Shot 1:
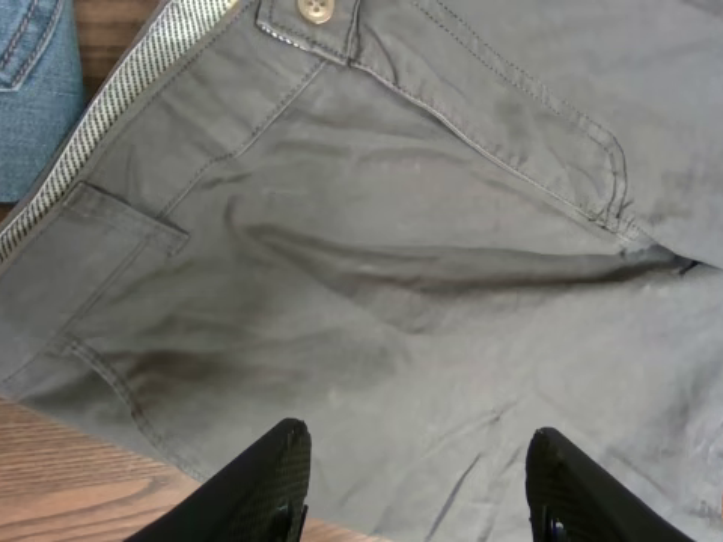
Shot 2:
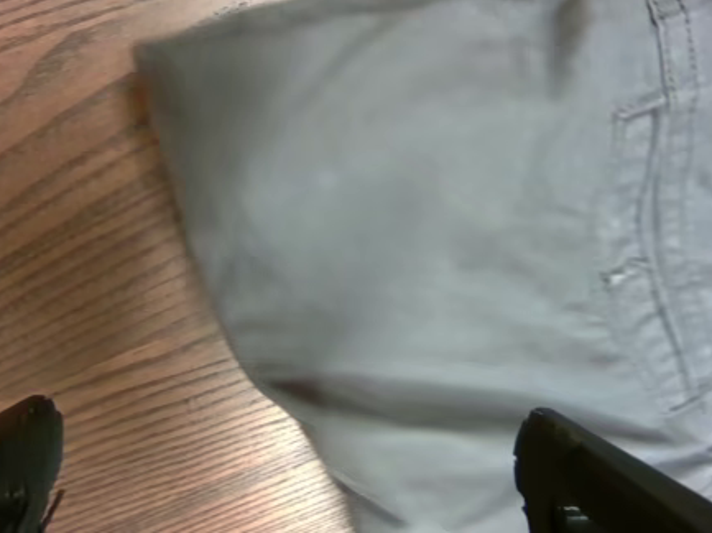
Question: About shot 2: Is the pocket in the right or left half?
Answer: right

